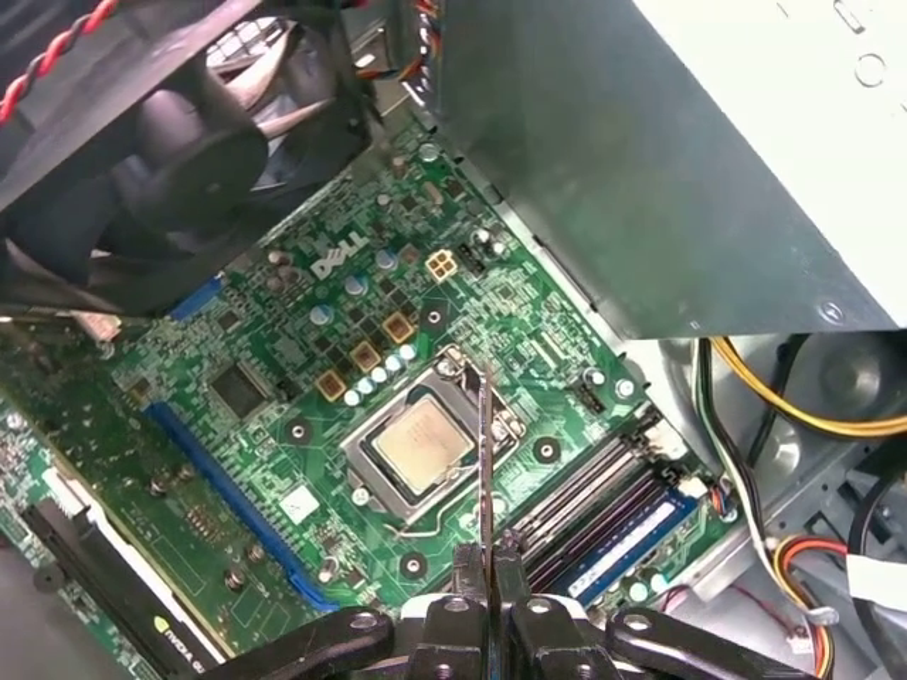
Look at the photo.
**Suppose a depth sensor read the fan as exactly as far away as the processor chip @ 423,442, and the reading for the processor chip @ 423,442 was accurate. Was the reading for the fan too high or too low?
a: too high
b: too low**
a

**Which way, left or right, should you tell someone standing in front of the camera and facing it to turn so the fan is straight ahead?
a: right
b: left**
a

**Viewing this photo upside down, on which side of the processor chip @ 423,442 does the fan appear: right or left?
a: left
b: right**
b

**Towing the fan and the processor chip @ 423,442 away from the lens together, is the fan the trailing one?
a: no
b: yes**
b

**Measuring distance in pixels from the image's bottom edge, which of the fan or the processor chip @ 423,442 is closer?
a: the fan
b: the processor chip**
b

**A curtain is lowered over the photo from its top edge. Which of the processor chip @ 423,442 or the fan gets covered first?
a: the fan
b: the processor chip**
a

